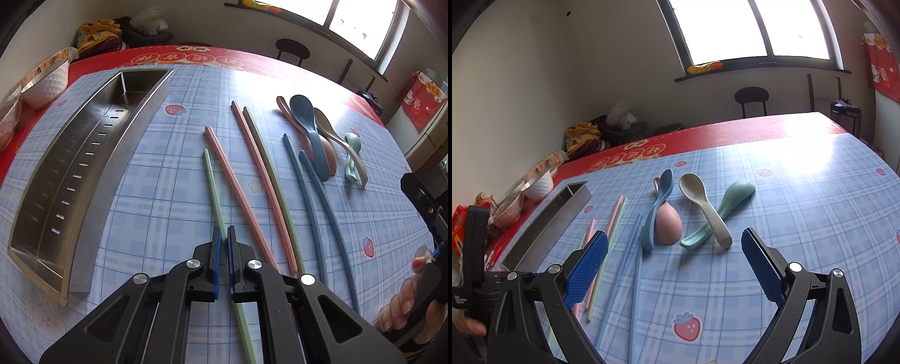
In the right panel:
From where the picture was taken, the surface at x=669, y=85 is about 111 cm away.
distance from the checked worktop near x=802, y=224 to the surface at x=691, y=79 is roughly 121 cm
In this image, the depth of the checked worktop near x=802, y=224 is roughly 16 cm.
Between the surface at x=587, y=90 and the surface at x=727, y=215, the object deeper in the scene is the surface at x=587, y=90.
The distance of the surface at x=537, y=118 from the surface at x=587, y=90 is about 60 cm.
The surface at x=656, y=75 lies at roughly 108 cm from the camera.
The depth offset of the surface at x=691, y=79 relative to the surface at x=790, y=163 is 80 cm.
From the lens, the surface at x=537, y=118 is about 79 cm away.
